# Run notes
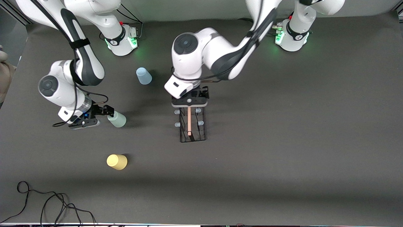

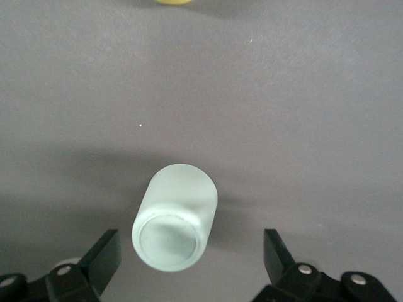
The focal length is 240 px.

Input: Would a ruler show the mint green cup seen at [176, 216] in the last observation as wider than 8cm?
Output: No
